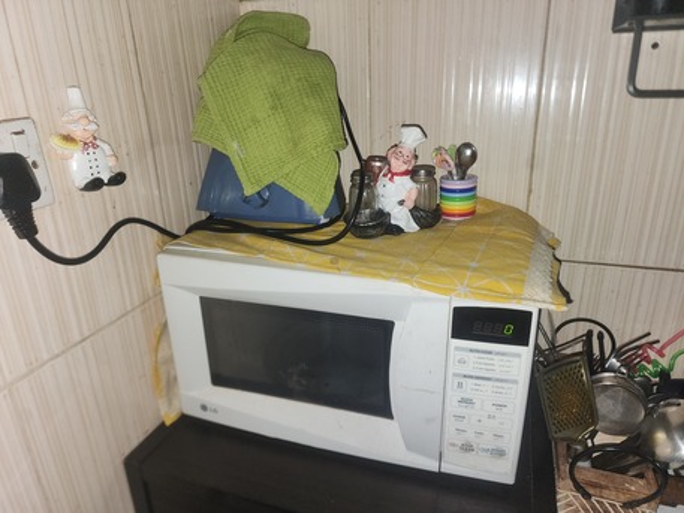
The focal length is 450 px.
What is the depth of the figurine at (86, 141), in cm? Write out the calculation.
Edges: (66, 88), (119, 185)
Physical span ≈ 11.7 cm
Apparent span = √((119 - 66)² + (185 - 88)²) = 111 px
Depth = focal length × physical span / apparent span = 450 × 11.7 / 111 = 47.4 cm
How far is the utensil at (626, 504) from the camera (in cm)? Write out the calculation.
Edges: (568, 464), (666, 486)
Physical span ≈ 10.8 cm
Apparent span = √((666 - 568)² + (486 - 464)²) = 100 px
Depth = focal length × physical span / apparent span = 450 × 10.8 / 100 = 48.6 cm
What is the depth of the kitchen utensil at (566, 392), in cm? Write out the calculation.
Edges: (559, 358), (578, 442)
Physical span ≈ 11.4 cm
Apparent span = √((578 - 559)² + (442 - 358)²) = 86 px
Depth = focal length × physical span / apparent span = 450 × 11.4 / 86 = 59.7 cm
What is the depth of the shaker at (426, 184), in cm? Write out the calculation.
Edges: (422, 164), (428, 210)
Physical span ≈ 6.4 cm
Apparent span = √((428 - 422)² + (210 - 164)²) = 46 px
Depth = focal length × physical span / apparent span = 450 × 6.4 / 46 = 62.6 cm
